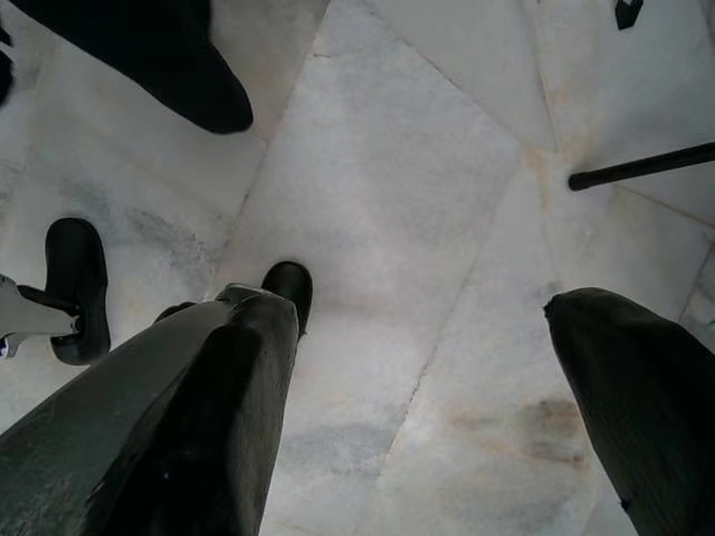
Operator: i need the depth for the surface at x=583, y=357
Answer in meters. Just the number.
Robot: 0.086
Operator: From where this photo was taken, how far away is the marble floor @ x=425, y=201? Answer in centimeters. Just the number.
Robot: 58.1
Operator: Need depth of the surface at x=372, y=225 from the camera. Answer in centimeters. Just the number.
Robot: 58.1
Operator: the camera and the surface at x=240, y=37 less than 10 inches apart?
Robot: nope
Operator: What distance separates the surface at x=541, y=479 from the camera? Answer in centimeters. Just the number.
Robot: 65.2
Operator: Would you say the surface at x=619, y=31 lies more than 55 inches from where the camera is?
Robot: nope
